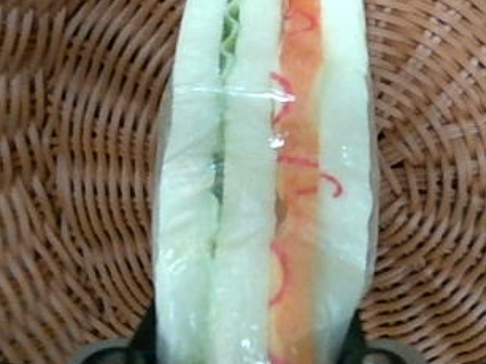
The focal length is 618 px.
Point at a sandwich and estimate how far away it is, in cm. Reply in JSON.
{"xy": [262, 204], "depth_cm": 13.1}
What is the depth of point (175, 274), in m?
0.125
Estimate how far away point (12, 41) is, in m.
0.203
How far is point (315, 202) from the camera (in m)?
0.133
